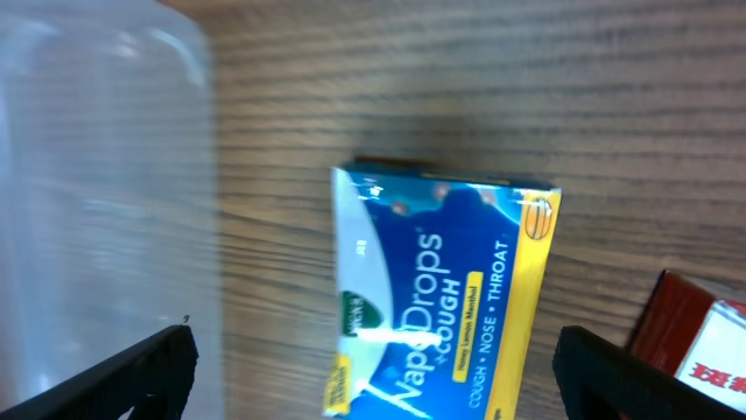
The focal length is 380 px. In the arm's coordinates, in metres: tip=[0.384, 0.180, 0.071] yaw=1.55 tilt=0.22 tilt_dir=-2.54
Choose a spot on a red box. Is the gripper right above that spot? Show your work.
Red box: at (690, 337)
Spot straight below the gripper: (382, 287)
Gap right in the picture ≈ 0.111 m
Gap up in the picture ≈ -0.022 m
Picture right, in the arm's axes = (cos(yaw), sin(yaw)) = (cos(1.55), sin(1.55)) = (0.021, 1.000)
Picture up, in the arm's axes = (-sin(yaw), cos(yaw)) = (-1.000, 0.021)
Move = gap right × picture right + gap up × picture up = 0.111 × (0.021, 1.000) + (-0.022) × (-1.000, 0.021) = (0.024, 0.111) m
Goal = tip + move = (0.384, 0.180) + (0.024, 0.111) = (0.408, 0.291) m
Length of the move = √(0.024² + 0.111²) = 0.114 m
Lined up (within 0.02 m)? 0.114 ≥ 0.02, so no
